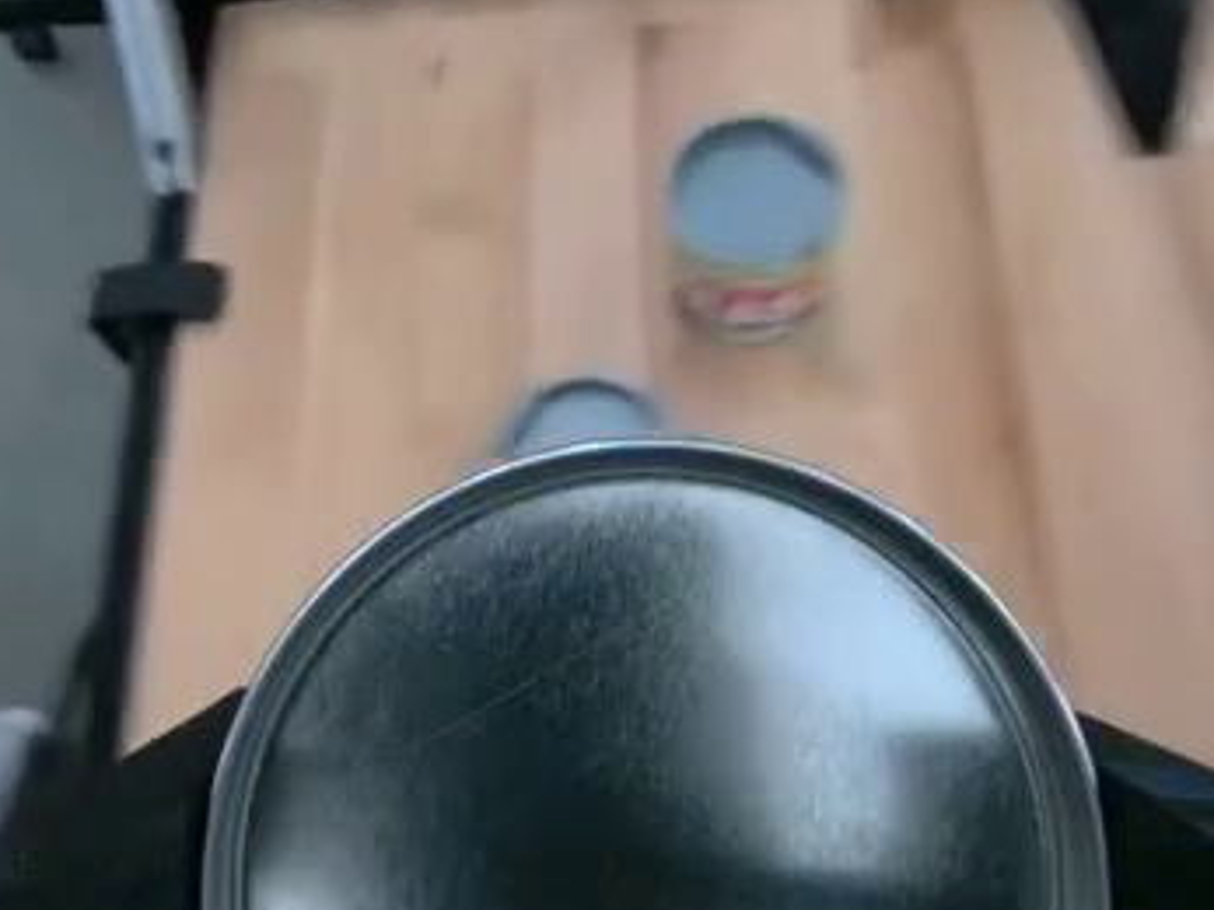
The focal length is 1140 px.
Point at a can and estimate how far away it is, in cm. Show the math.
Position in the image: (655, 880)
Endpoints: (215, 799), (1093, 799)
Apparent size = 1093 − 215 = 878 px
Real size ≈ 6.6 cm
Distance = focal length × real size / apparent size = 1140 × 6.6 / 878 = 8.6 cm
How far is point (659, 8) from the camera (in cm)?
50.3
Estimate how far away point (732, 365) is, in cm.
43.7
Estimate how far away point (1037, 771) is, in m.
0.09
